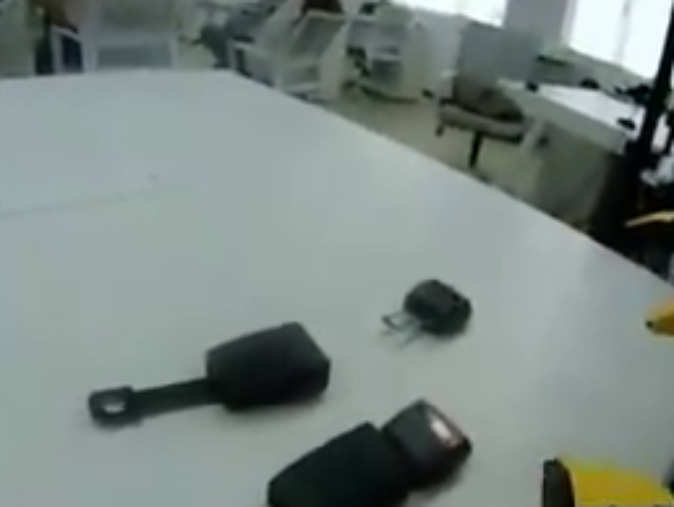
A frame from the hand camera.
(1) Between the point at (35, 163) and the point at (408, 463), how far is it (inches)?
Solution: 21.8
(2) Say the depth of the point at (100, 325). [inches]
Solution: 15.0
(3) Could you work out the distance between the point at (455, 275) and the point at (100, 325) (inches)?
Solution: 14.0
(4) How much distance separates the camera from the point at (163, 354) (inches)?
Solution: 14.6
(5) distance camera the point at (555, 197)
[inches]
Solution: 100.0
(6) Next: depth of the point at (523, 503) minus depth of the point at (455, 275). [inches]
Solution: -10.0
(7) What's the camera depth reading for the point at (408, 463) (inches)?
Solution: 12.0
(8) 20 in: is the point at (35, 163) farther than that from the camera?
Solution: yes
